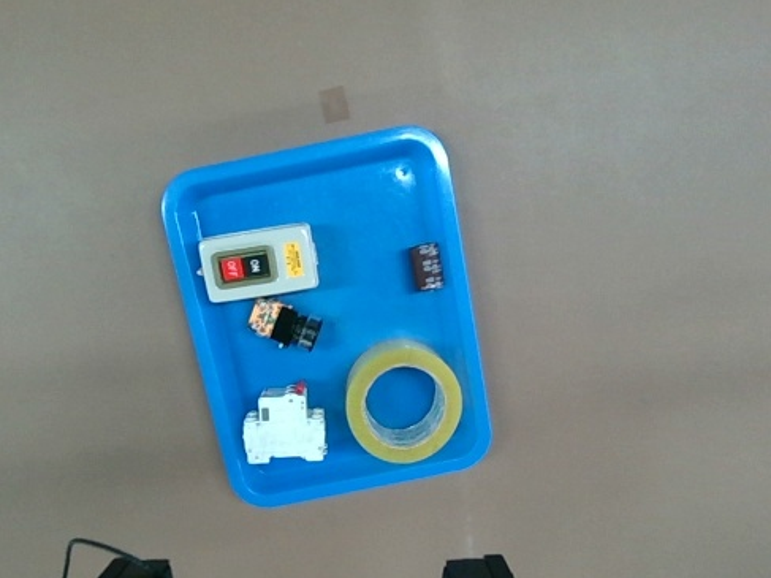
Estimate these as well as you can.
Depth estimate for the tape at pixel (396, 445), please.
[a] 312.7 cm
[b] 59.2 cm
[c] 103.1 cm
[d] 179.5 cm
b
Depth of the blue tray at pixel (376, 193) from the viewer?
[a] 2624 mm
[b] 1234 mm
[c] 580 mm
c
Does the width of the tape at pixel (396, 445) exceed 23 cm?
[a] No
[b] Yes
a
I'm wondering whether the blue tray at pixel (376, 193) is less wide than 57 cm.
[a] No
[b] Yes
b
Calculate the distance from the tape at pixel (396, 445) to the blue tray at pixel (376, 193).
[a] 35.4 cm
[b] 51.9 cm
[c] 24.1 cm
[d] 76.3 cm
c
